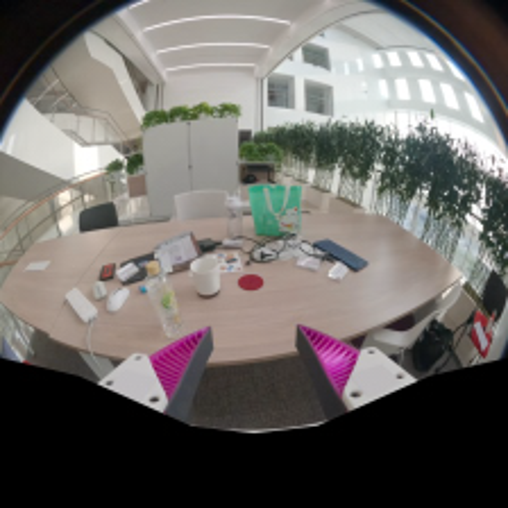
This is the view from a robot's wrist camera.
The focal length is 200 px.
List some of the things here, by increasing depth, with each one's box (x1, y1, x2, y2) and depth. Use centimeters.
clear plastic bottle: [145, 272, 181, 338]; 38.8 cm
white chair: [363, 283, 460, 363]; 47.7 cm
white computer mouse: [107, 288, 129, 313]; 52.4 cm
white mug: [188, 256, 220, 297]; 63.9 cm
red round coaster: [238, 274, 263, 290]; 69.2 cm
clipboard: [154, 231, 202, 272]; 83.5 cm
dark blue keyboard: [313, 240, 367, 272]; 85.0 cm
clear plastic bottle: [227, 190, 243, 240]; 89.3 cm
green tote bag: [249, 186, 302, 236]; 95.5 cm
white chair: [175, 190, 229, 220]; 130.3 cm

